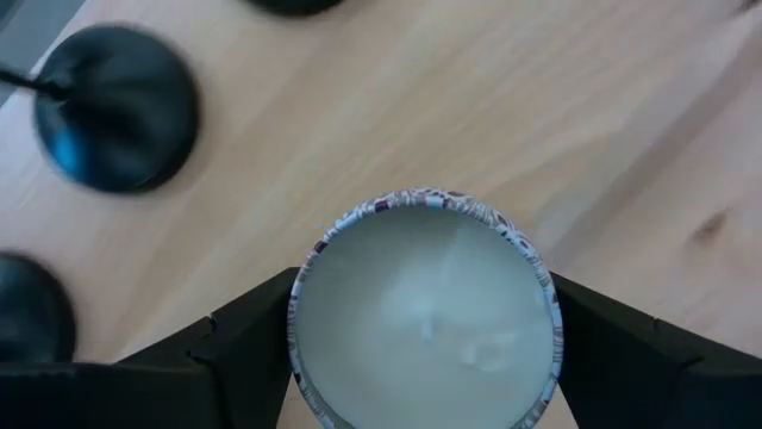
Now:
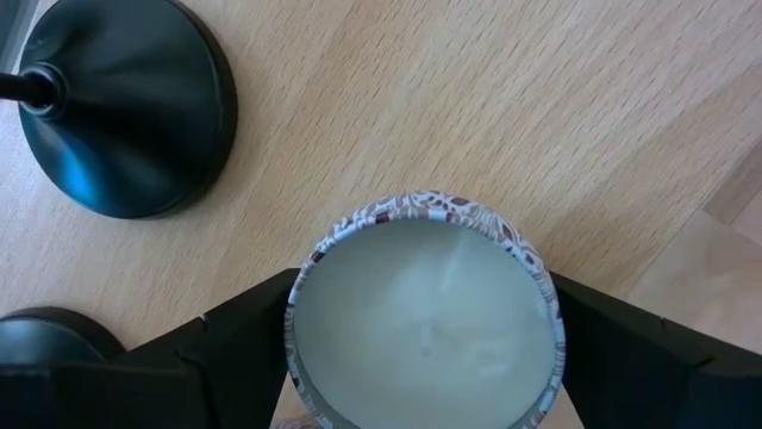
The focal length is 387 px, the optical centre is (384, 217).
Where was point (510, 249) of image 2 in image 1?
moved
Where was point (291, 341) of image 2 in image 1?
on the gripper
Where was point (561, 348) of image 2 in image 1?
on the gripper
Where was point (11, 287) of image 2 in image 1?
out of view
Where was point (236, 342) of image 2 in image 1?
on the gripper
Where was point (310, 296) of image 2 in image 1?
moved
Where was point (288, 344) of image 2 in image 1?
on the gripper
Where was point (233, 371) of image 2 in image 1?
on the gripper
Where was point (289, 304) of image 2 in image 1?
on the gripper
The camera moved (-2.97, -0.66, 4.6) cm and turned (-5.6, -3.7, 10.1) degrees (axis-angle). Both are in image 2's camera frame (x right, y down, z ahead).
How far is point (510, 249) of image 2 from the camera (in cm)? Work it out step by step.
In image 1: it moved, so can't triangulate
Depth ~ 7.9 cm
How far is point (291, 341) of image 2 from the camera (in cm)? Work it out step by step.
In image 1: it moves with the camera, so can't triangulate
Depth ~ 8.6 cm
